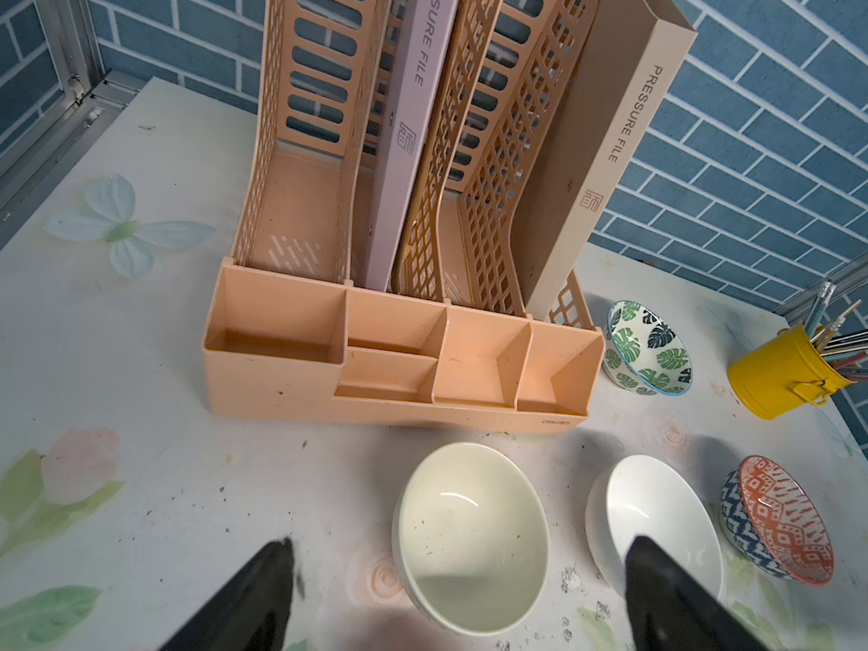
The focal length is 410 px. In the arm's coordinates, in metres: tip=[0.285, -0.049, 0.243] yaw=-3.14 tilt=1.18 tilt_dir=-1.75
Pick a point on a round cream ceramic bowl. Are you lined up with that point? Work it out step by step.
Round cream ceramic bowl: at (641, 501)
Spot straight below the gripper: (312, 611)
Gap right in the image ≈ 0.272 m
Gap up in the image ≈ 0.082 m
Image right, in the arm's axes = (cos(yaw), sin(yaw)) = (cos(-3.14), sin(-3.14)) = (-1.000, -0.002)
Image up, in the arm's axes = (-sin(yaw), cos(yaw)) = (0.002, -1.000)
Move = gap right * image right + gap up * image up = 0.272 * (-1.000, -0.002) + 0.082 * (0.002, -1.000) = (-0.272, -0.083) m
Target = tip + move = (0.285, -0.049) + (-0.272, -0.083) = (0.013, -0.132) m
Length of the move = sqrt((-0.272)^2 + (-0.083)^2) = 0.284 m
Lined up (within 0.02 m)? 0.284 >= 0.02, so no
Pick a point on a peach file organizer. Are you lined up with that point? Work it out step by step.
Peach file organizer: at (424, 373)
Spot straight below the gripper: (312, 611)
Gap right in the image ≈ 0.052 m
Gap up in the image ≈ 0.153 m
Image right, in the arm's axes = (cos(yaw), sin(yaw)) = (cos(-3.14), sin(-3.14)) = (-1.000, -0.002)
Image up, in the arm's axes = (-sin(yaw), cos(yaw)) = (0.002, -1.000)
Move = gap right * image right + gap up * image up = 0.052 * (-1.000, -0.002) + 0.153 * (0.002, -1.000) = (-0.052, -0.153) m
Target = tip + move = (0.285, -0.049) + (-0.052, -0.153) = (0.233, -0.202) m
Length of the move = sqrt((-0.052)^2 + (-0.153)^2) = 0.162 m
Lined up (within 0.02 m)? 0.162 >= 0.02, so no
